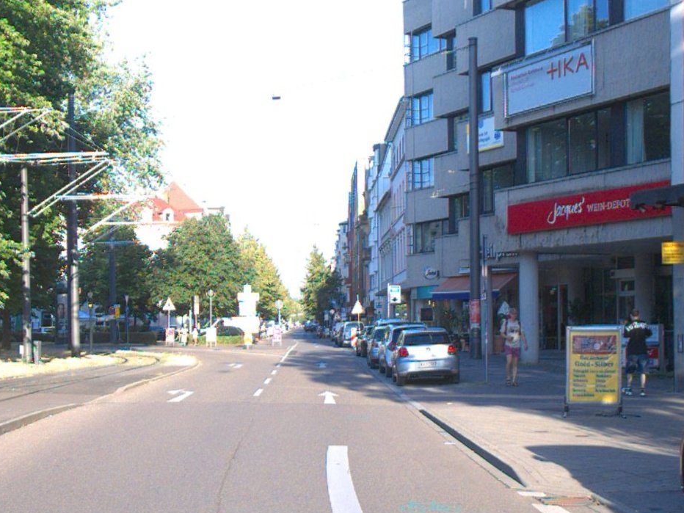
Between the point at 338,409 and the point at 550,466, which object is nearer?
the point at 550,466

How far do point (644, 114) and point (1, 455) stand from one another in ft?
83.9

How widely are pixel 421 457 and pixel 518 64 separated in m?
27.2

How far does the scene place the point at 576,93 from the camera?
36.7 meters

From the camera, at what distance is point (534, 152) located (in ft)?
132

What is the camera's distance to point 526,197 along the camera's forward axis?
38981 millimetres

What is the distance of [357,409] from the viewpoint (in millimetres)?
22277

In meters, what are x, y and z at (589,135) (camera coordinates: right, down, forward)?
(8.35, -3.89, 41.30)

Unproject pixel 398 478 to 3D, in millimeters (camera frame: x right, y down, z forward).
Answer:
(580, 2174, 12173)

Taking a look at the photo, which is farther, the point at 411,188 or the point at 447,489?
the point at 411,188

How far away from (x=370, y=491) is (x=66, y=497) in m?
2.87

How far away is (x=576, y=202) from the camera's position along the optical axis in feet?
120

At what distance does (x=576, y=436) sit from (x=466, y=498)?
20.4ft

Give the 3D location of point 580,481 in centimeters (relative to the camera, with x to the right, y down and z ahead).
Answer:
(231, 209, 1168)

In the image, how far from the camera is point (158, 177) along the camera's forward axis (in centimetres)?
7425

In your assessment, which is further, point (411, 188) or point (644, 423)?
point (411, 188)

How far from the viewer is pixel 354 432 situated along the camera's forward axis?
57.4 ft

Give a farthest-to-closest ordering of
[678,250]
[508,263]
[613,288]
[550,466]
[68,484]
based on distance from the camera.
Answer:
[613,288] → [508,263] → [678,250] → [550,466] → [68,484]

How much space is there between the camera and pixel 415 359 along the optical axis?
31.3 metres

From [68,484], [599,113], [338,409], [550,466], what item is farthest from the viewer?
[599,113]

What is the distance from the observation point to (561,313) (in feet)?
209

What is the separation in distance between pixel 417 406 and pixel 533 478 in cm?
1156

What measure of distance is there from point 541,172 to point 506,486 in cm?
2915
